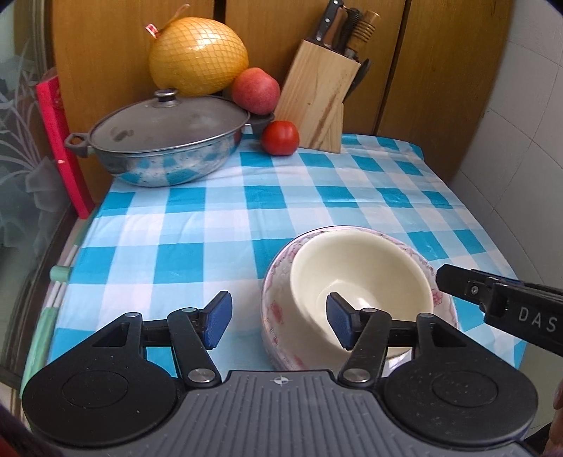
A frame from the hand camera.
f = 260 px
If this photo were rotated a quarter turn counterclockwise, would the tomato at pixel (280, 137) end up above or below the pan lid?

above

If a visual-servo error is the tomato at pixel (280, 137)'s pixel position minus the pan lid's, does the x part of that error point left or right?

right

